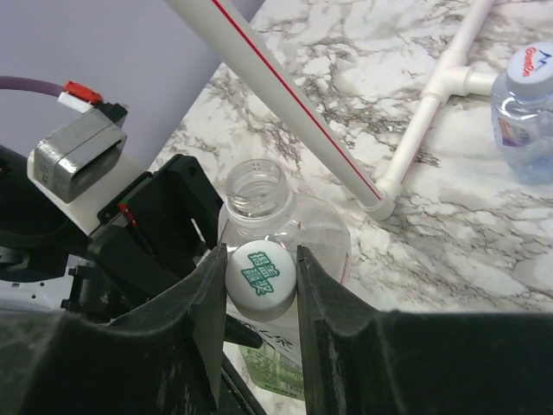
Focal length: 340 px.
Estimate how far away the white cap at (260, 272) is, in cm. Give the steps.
Physical size ≈ 3.0 cm
Endpoints: (260, 240), (260, 322)
Size in the image = 322 - 240 = 82 px
Depth = focal length * physical size / size in the image = 340 * 3.0 / 82 = 12.4 cm
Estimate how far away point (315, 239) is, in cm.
17.6
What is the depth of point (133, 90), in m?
0.710
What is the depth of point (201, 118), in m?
0.727
